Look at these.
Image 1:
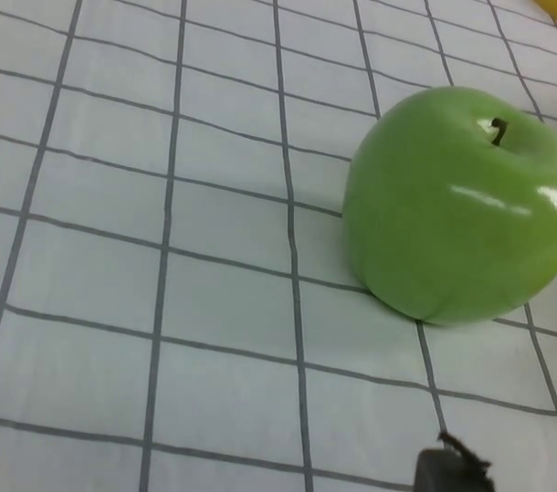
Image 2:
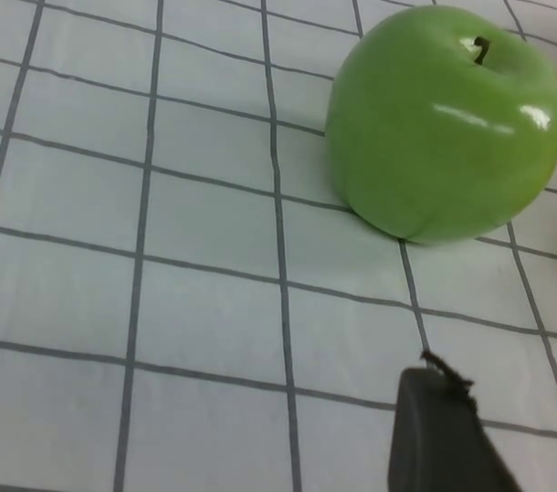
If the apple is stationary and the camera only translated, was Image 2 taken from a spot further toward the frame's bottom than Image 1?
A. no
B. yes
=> B
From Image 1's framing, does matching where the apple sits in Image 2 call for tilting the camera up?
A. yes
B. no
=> B
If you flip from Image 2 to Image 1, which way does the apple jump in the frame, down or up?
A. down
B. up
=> A
